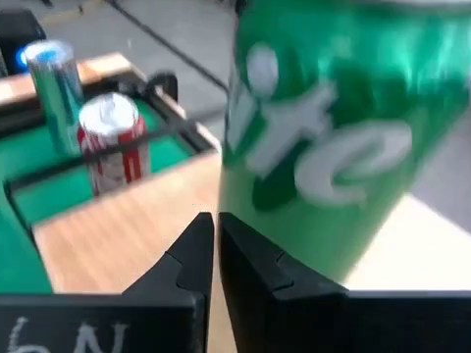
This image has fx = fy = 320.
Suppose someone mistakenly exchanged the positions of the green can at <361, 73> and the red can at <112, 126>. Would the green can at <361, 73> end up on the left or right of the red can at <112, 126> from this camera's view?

left

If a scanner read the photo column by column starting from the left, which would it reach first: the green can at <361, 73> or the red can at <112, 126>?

the red can

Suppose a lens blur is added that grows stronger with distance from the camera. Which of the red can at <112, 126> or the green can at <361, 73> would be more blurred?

the red can

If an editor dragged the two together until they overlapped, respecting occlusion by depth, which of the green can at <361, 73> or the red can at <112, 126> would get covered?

the red can

